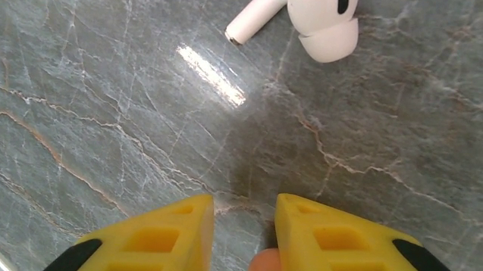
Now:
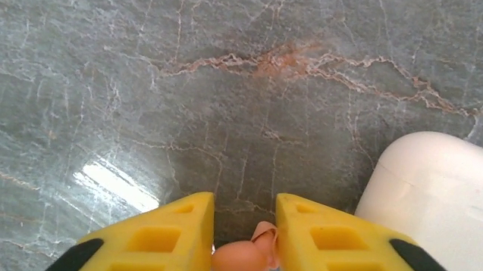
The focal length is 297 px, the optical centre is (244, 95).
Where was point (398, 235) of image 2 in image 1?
on the gripper
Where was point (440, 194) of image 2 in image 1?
out of view
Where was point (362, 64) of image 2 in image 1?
out of view
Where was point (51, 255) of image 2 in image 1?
out of view
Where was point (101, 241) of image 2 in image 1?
on the gripper
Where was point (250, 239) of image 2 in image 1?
out of view
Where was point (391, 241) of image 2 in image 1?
on the gripper
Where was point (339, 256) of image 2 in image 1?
on the gripper
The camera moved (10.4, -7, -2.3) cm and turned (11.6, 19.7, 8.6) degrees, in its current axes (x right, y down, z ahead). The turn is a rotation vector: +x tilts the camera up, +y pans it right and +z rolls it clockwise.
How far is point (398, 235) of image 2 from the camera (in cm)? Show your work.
Same point in image 1: it moves with the camera, so can't triangulate
Estimated depth ≈ 6.5 cm
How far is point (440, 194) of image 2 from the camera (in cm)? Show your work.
Same point in image 1: out of view, so can't triangulate
Estimated depth ≈ 7.3 cm
